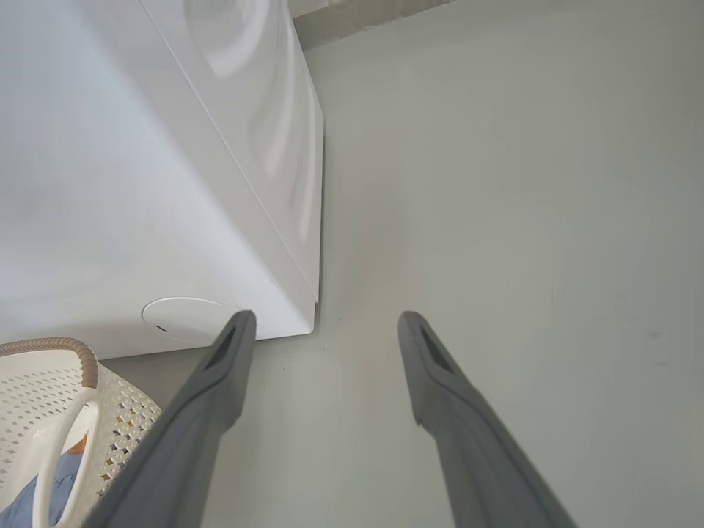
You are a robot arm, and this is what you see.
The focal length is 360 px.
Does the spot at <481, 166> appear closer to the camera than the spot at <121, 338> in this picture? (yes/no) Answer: no
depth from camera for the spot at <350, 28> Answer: 727 mm
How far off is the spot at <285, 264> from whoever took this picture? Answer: 308 mm
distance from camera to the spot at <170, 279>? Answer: 266 mm
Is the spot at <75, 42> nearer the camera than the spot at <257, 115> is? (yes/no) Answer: yes
